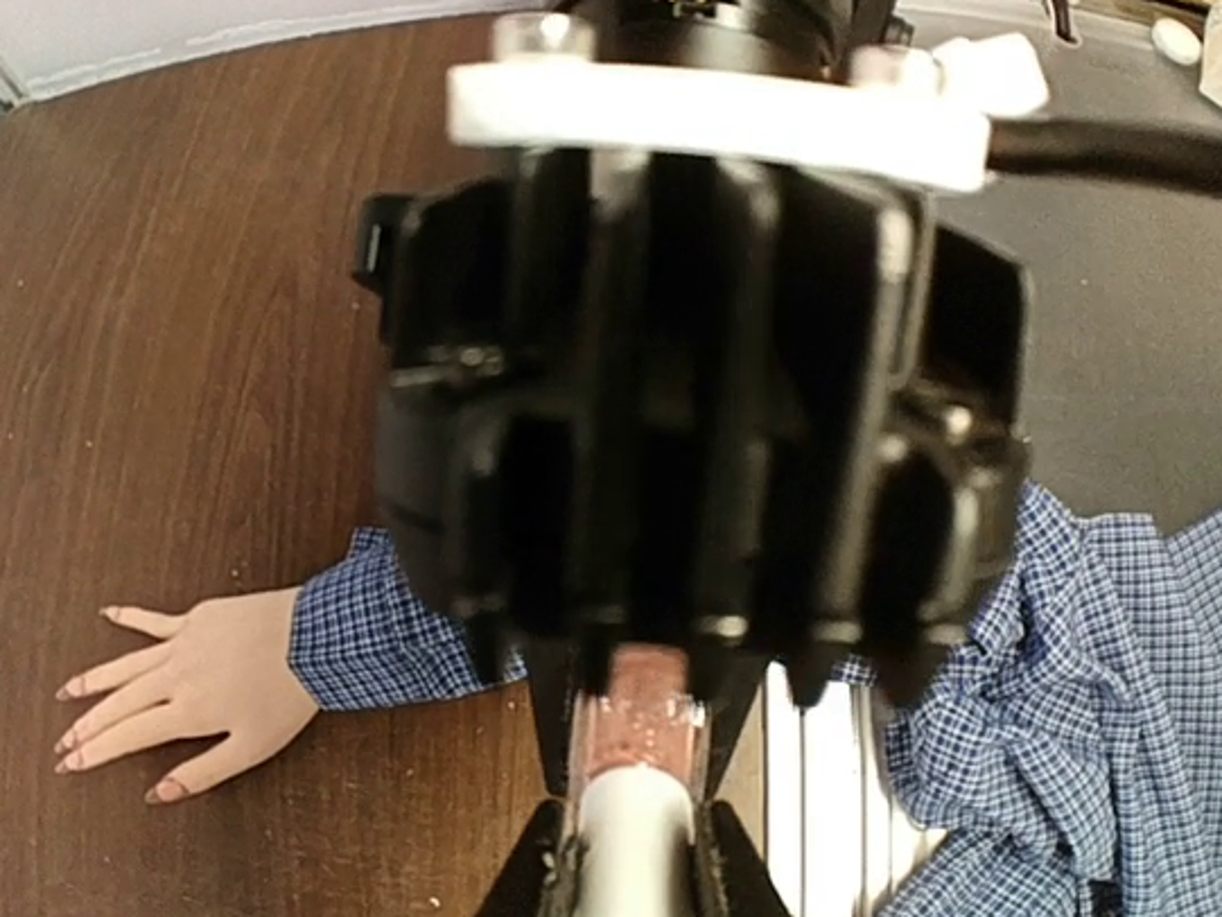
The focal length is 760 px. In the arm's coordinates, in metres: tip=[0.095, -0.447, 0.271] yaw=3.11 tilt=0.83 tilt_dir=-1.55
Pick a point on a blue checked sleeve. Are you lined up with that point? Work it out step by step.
Blue checked sleeve: at (369, 649)
Where the gripper would land if lowered straight down: (636, 835)
Offset right in the image ≈ -0.122 m
Offset up in the image ≈ 0.047 m
Image right, in the arm's axes = (cos(yaw), sin(yaw)) = (cos(3.11), sin(3.11)) = (-1.000, 0.032)
Image up, in the arm's axes = (-sin(yaw), cos(yaw)) = (-0.032, -1.000)
Move = offset right · image right + offset up · image up = -0.122 · (-1.000, 0.032) + 0.047 · (-0.032, -1.000) = (0.120, -0.051) m
Goal = tip + move = (0.095, -0.447) + (0.120, -0.051) = (0.215, -0.498) m
Length of the move = √(0.120² + (-0.051)²) = 0.130 m
Lined up (within 0.02 m)? 0.130 ≥ 0.02, so no
